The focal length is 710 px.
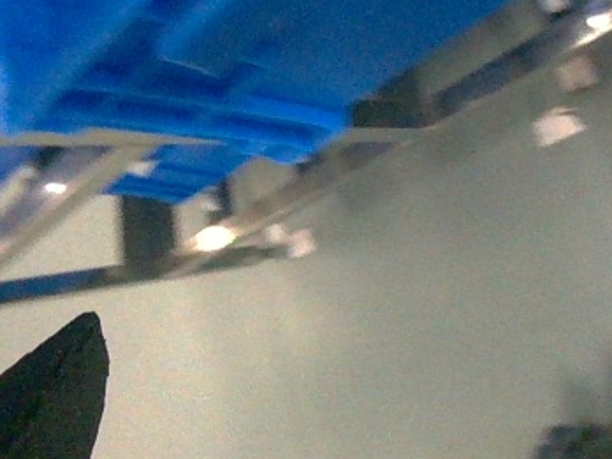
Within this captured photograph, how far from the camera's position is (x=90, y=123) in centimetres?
31.2

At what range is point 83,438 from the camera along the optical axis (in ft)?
0.306

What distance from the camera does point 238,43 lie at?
255mm

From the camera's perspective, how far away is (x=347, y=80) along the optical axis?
1.075 feet

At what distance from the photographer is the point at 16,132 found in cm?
30.5

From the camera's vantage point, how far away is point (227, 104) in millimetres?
310

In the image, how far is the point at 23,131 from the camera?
30.2 centimetres

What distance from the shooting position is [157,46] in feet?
0.853

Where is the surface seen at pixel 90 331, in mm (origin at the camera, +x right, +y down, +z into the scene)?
(-28, 13, 93)

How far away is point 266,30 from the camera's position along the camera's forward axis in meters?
0.255
